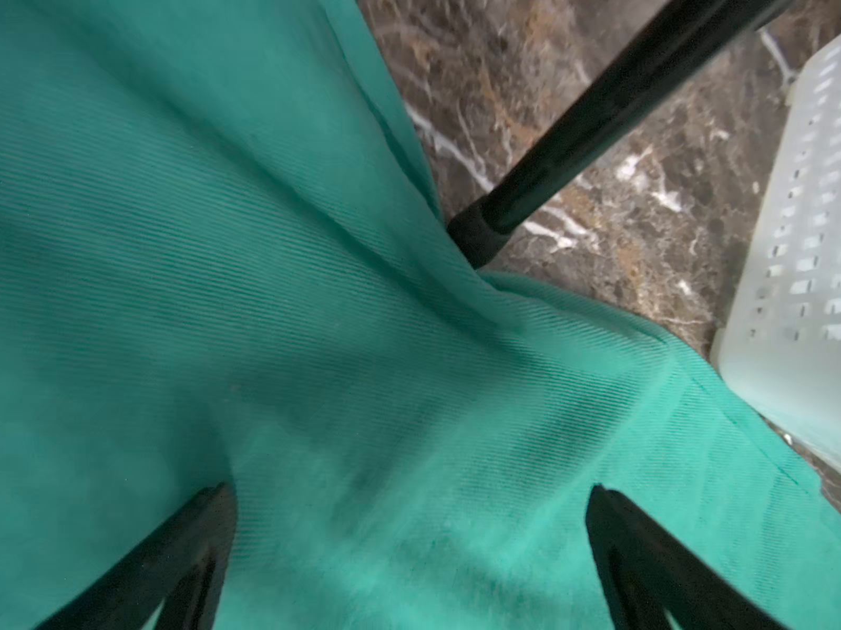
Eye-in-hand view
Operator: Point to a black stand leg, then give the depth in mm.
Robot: (604, 121), 74 mm
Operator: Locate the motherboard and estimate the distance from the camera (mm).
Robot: Not visible.
